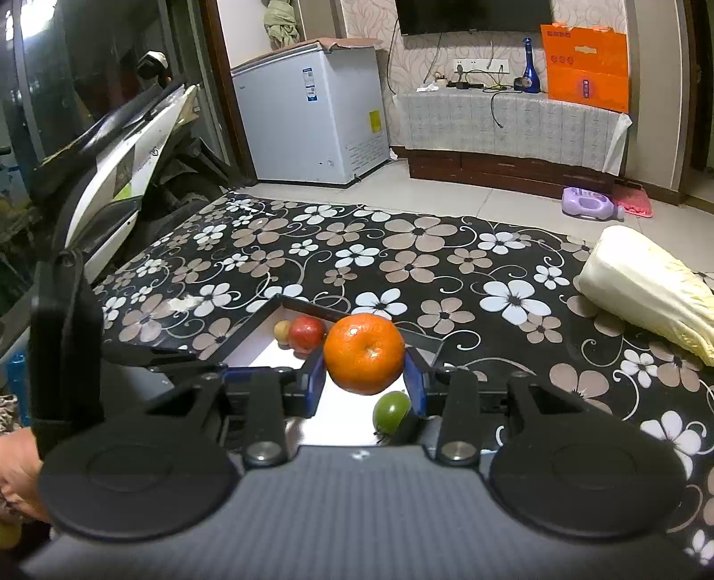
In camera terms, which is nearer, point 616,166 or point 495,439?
point 495,439

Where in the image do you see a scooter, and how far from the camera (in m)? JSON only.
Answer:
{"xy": [111, 164], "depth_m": 0.807}

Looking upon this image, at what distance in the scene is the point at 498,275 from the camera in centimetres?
35.3

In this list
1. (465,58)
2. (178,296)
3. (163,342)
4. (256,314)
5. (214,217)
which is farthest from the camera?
(465,58)

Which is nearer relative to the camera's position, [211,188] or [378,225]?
[378,225]

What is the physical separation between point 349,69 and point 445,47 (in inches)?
24.16

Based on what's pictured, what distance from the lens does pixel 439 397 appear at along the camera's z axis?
0.301ft

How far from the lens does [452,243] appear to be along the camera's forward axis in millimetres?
420

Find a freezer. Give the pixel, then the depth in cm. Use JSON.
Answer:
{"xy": [312, 116], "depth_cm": 169.3}

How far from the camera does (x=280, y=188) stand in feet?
6.757

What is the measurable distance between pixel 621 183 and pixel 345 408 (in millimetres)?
1957

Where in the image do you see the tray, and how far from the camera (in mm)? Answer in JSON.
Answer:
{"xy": [285, 352], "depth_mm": 306}

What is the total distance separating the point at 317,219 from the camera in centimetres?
54.0

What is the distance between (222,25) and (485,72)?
1.720 m

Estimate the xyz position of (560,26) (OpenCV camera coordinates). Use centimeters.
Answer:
(84.2, -105.7, 91.1)

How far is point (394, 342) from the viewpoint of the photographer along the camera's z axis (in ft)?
0.429

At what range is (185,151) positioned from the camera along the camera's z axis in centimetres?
112.8

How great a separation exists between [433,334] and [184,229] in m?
0.557

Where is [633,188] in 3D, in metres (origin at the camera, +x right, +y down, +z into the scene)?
(1.515, -0.478, 1.342)

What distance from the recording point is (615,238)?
24.4cm
